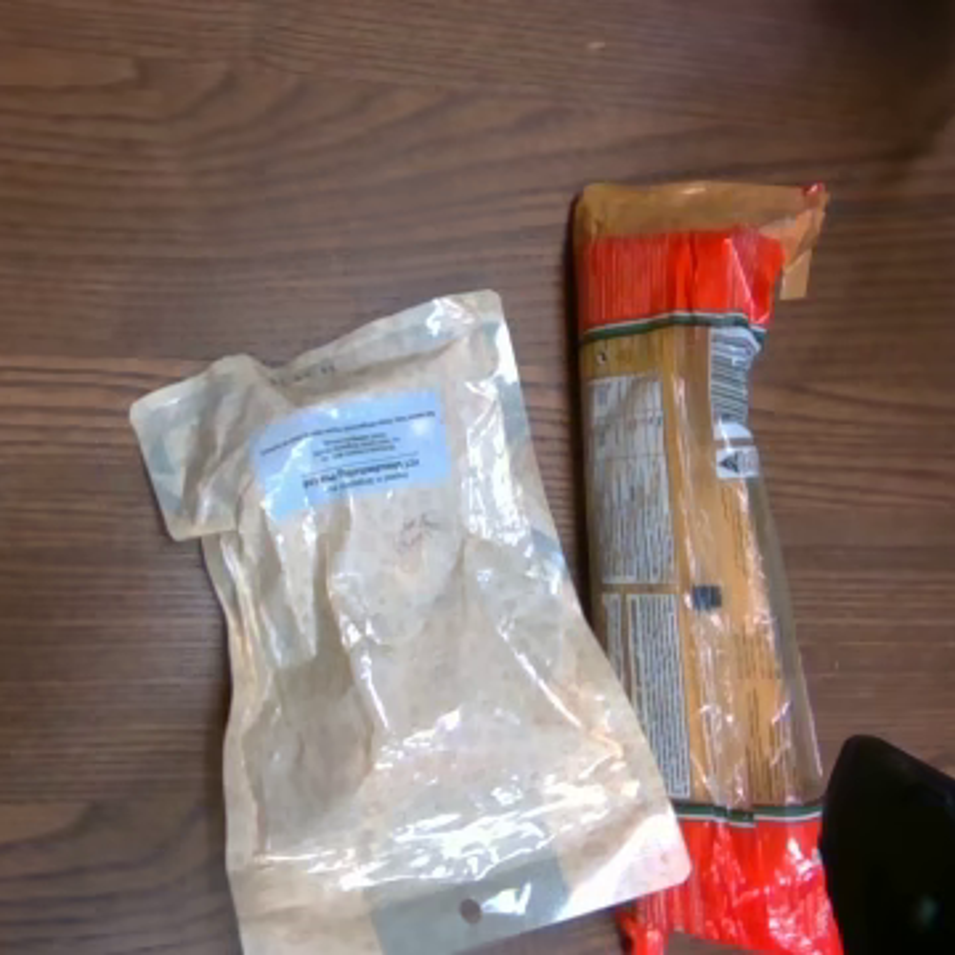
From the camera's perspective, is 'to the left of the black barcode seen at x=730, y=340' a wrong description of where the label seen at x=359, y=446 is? no
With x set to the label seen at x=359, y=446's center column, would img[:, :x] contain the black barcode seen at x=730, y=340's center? no
